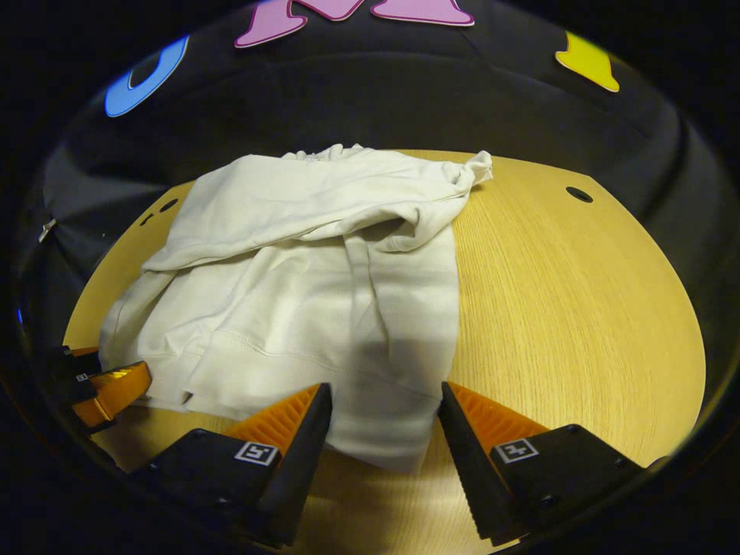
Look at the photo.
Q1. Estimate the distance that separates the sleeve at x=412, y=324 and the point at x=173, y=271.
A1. ~0.275 m

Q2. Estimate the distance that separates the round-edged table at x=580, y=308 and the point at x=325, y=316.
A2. ~0.241 m

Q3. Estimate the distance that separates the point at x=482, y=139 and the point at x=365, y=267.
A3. ~0.403 m

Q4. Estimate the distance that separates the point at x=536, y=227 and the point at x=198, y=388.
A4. ~0.404 m

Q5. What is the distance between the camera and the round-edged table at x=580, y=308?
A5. ~0.176 m

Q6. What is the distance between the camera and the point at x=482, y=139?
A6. ~0.378 m

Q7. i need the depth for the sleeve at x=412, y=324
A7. ~0.173 m

